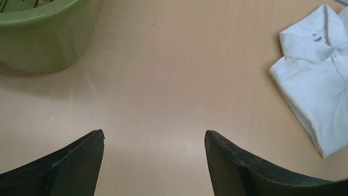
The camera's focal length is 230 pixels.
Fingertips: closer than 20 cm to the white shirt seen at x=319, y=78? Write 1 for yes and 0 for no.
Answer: 0
